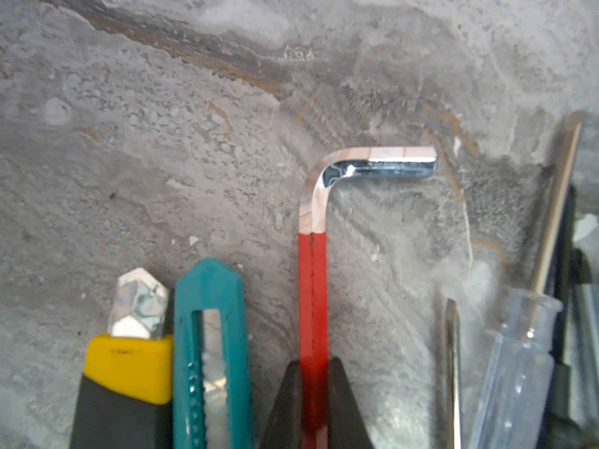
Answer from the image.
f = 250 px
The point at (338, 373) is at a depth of 8.2 cm.
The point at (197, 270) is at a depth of 9.2 cm.
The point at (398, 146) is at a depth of 10.1 cm.
